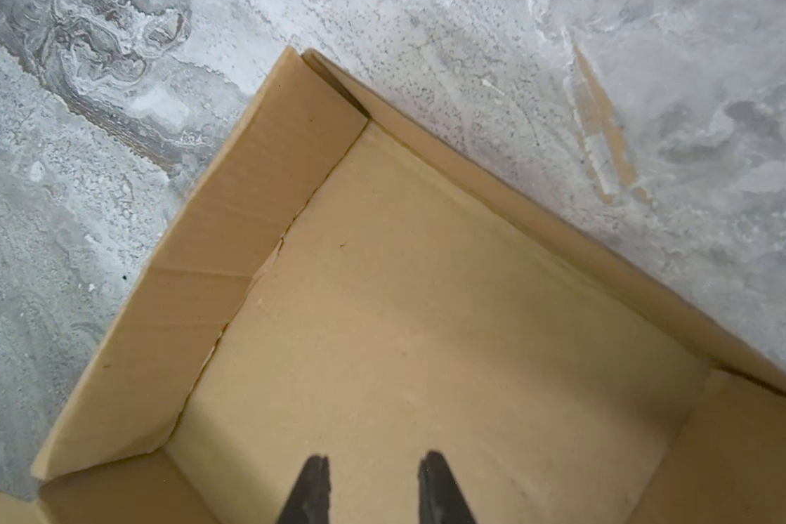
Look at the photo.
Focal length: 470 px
**In this image, how far are the gripper's fingertips from the box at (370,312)?
(A) 4.8cm
(B) 13.4cm
(C) 22.4cm
(D) 8.0cm**
D

